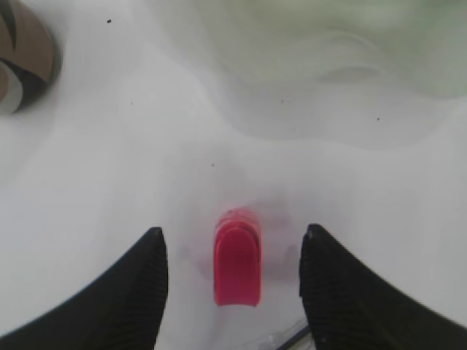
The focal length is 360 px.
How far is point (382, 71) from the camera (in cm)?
17.3
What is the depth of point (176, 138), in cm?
17.5
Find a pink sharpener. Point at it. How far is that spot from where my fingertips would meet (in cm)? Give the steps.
Where the fingertips would meet: at (231, 235), depth ≈ 12.1 cm
Pink sharpener: at (238, 265), depth ≈ 14.0 cm
Forward = object depth - fingertip depth = 14.0 - 12.1 = 1.9 cm
Right of the fingertips ≈ 0.2 cm
Down from the fingertips ≈ 1.6 cm
Straight-line distance = √(forward² + right² + down²) = √(1.9² + 0.2² + 1.6²) = 2.5 cm
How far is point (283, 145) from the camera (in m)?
0.173
